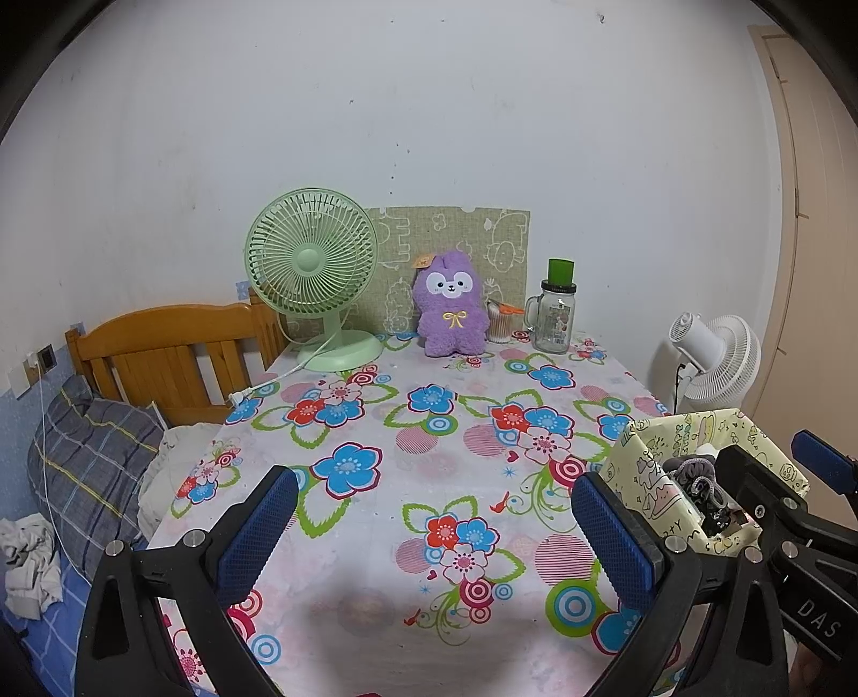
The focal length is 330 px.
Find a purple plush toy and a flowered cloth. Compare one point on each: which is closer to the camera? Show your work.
Purple plush toy: at (454, 320), depth ≈ 60.6 cm
Flowered cloth: at (433, 562), depth ≈ 25.5 cm
Comparison: 25.5 < 60.6
Closer to the camera: flowered cloth
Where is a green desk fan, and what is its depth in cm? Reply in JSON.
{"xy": [311, 250], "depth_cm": 43.8}
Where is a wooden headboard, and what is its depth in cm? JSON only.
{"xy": [168, 327], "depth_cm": 64.7}
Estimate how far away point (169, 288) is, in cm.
63.8
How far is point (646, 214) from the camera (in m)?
0.64
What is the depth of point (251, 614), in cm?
18.9
